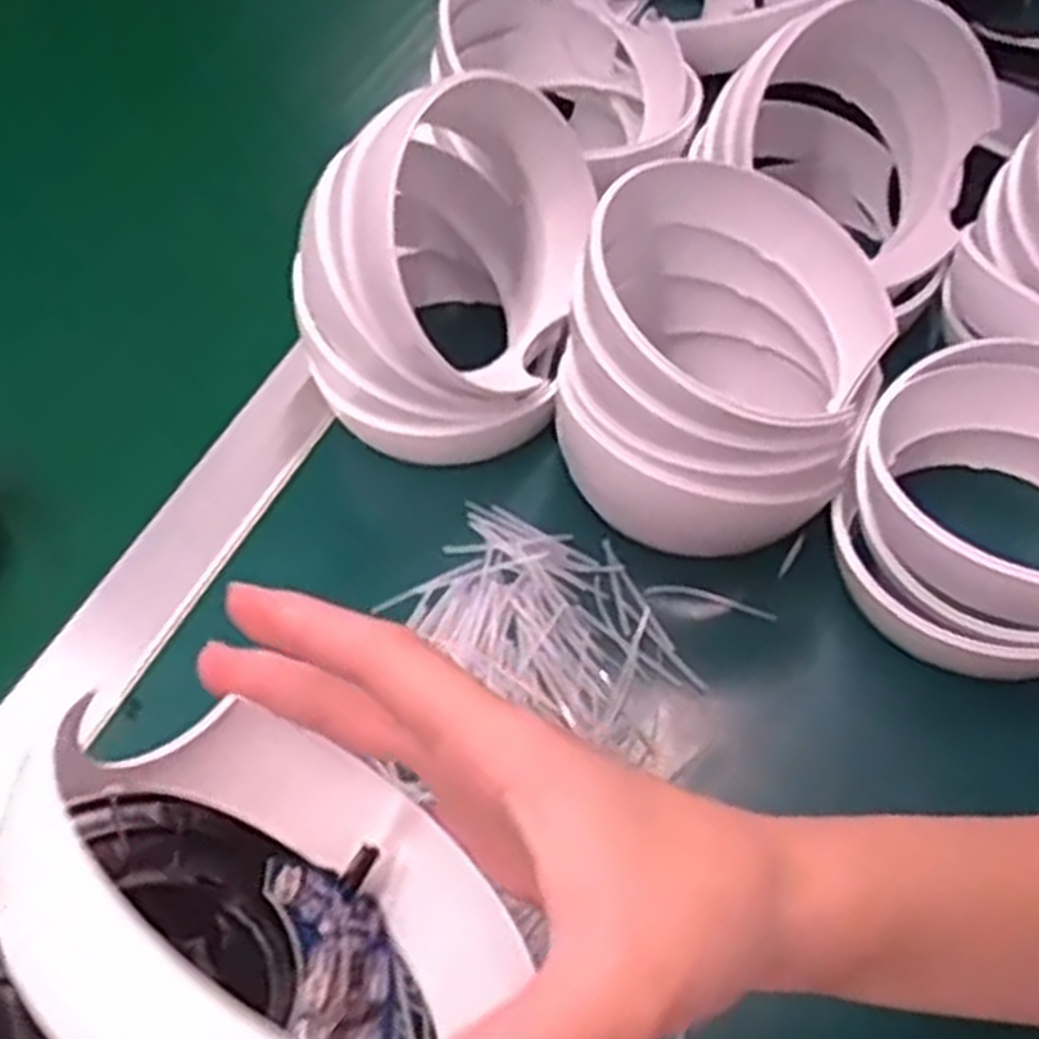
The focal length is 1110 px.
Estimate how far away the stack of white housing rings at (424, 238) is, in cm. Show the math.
Opposite edges: (462, 72), (462, 465)
Physical size ≈ 15.8 cm
Apparent size = 465 − 72 = 393 px
Depth = focal length × physical size ÷ apparent size = 1110 × 15.8 ÷ 393 = 44.6 cm
